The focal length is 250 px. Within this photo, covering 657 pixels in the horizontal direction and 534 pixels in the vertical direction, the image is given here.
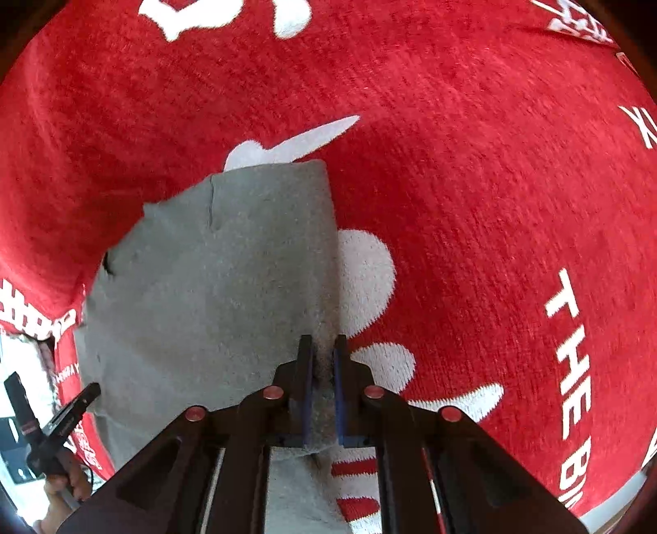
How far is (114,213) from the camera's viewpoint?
217 millimetres

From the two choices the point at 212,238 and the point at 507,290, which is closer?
the point at 507,290

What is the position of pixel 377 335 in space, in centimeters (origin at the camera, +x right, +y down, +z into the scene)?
(2.9, 3.0, 13.0)

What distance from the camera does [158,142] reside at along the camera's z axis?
0.546 ft

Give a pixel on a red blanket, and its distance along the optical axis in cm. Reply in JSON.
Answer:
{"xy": [472, 185], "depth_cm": 12.4}

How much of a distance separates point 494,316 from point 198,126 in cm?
25.8

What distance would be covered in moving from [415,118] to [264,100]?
0.410ft

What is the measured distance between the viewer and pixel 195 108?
0.496ft

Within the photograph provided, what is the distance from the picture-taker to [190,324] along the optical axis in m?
0.165

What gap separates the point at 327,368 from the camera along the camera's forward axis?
0.379ft

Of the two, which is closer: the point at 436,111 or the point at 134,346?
the point at 436,111

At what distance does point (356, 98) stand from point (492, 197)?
124mm

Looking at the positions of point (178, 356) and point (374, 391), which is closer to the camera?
point (374, 391)

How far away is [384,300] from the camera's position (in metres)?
0.132

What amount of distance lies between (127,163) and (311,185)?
18.1 cm

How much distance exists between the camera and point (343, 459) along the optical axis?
0.399 feet

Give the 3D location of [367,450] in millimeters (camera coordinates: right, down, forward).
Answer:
(25, 95, 117)

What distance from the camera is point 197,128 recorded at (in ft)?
0.576
